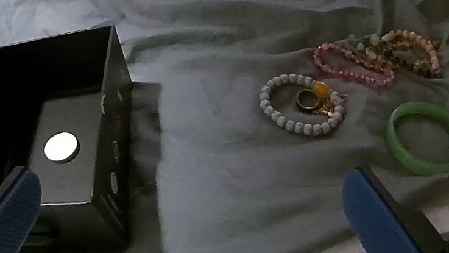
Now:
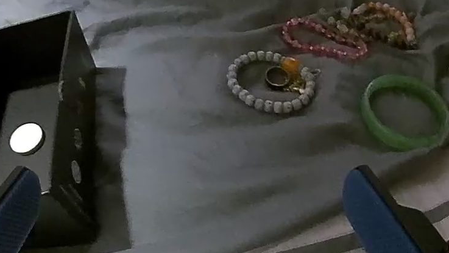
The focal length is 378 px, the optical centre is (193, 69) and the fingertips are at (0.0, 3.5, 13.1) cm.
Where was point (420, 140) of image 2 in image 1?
[440, 166]
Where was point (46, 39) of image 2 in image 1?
[87, 52]
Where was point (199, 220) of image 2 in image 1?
[230, 234]
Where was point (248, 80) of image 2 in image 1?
[280, 101]
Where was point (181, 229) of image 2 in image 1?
[213, 242]
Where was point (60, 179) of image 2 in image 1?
[100, 189]
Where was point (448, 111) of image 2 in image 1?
out of view
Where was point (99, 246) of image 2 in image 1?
out of view
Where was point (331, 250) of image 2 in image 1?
out of view
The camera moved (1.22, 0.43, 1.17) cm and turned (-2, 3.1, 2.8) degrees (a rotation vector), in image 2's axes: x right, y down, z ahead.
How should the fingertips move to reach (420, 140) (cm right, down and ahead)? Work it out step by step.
In image 1: (440, 166)
Lens distortion: too large to triangulate
Estimated depth ≈ 22.6 cm
Right of the camera ≈ 15.9 cm
Down from the camera ≈ 5.0 cm
Offset = (right, down, depth) - fingertips = (15.9, 5.0, 22.6) - (0.0, 3.5, 13.1) = (15.9, 1.5, 9.5) cm
If I closed now, would that point be between the fingertips? no
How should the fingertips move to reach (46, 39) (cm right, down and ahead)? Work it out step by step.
In image 1: (87, 52)
Lens distortion: too large to triangulate
Estimated depth ≈ 31.1 cm
Right of the camera ≈ -12.8 cm
Down from the camera ≈ -2.6 cm
Offset = (right, down, depth) - fingertips = (-12.8, -2.6, 31.1) - (0.0, 3.5, 13.1) = (-12.8, -6.1, 18.0) cm
If I closed now, would that point be between the fingertips? no
